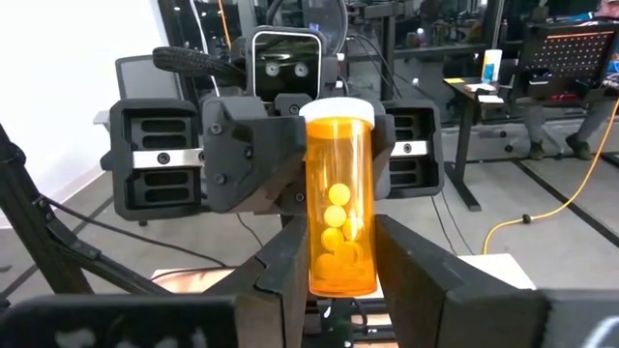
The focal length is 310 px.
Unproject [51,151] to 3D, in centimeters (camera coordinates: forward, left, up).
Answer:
(239.8, 204.1, 17.5)

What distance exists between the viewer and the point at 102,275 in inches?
17.60

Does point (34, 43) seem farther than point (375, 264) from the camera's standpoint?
Yes

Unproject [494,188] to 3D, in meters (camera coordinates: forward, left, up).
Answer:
(2.434, -1.391, -0.117)

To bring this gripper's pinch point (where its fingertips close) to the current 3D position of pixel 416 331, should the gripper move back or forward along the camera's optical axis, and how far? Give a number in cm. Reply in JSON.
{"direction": "back", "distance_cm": 3.7}

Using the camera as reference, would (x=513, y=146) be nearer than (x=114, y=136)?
No

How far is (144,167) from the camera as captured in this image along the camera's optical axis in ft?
0.551

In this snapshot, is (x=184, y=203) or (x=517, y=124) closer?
(x=184, y=203)

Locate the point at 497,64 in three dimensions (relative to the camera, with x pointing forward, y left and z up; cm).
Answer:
(220.8, -128.6, 77.7)

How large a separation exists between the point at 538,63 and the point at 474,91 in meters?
0.401

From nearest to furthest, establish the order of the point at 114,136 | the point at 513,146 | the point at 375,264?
the point at 375,264, the point at 114,136, the point at 513,146

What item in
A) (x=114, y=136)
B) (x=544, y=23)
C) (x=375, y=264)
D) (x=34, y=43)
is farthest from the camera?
(x=34, y=43)

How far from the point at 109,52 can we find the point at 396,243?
3.303 m

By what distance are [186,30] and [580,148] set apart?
3801mm

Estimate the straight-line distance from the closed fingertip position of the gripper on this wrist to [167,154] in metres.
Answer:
0.116

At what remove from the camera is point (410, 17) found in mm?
3304

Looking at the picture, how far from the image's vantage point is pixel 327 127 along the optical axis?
0.106 metres

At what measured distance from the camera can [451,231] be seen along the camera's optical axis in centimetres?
203.9

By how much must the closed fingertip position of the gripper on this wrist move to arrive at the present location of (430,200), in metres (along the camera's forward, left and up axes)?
(2.271, -0.860, -0.184)

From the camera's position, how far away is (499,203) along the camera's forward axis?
226.3 cm

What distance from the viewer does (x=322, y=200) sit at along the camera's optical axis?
0.102 meters

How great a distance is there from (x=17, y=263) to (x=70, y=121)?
109.1 cm

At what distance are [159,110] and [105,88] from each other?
10.260ft

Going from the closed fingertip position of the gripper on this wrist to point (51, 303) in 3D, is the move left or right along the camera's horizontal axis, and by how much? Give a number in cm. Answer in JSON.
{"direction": "left", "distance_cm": 4.0}

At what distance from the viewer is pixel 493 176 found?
2599mm

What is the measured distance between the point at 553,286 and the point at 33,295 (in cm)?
289.7

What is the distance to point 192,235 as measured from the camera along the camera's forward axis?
7.324 ft
